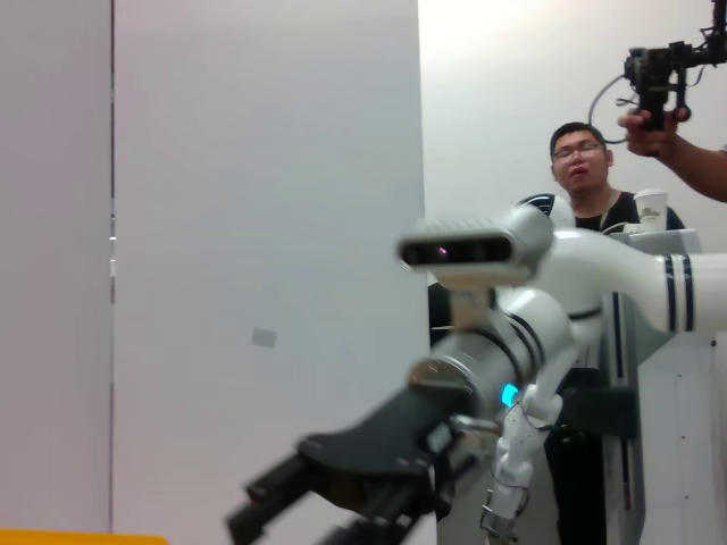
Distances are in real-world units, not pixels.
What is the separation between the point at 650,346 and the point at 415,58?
1.360 metres

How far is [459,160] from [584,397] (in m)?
1.132

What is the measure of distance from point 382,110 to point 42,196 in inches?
16.00

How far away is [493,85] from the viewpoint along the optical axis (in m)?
2.717

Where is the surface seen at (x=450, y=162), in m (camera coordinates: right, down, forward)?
(0.368, -0.441, 2.702)

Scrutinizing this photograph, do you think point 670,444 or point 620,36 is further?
point 620,36

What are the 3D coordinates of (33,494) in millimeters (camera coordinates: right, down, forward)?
(-338, 230, 733)

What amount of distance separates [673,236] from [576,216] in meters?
0.280

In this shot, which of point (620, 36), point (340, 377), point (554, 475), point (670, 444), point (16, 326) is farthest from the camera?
point (620, 36)

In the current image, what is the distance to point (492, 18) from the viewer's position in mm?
2734

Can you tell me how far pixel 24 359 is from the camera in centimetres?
72.8

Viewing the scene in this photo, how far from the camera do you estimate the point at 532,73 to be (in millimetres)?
2703

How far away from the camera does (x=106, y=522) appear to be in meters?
0.871

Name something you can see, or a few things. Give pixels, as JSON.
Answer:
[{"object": "person", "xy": [585, 165]}]

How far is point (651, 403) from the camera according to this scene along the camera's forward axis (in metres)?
1.904

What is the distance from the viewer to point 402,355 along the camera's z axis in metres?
0.837

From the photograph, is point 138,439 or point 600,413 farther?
point 600,413

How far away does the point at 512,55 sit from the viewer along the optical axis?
271.7cm
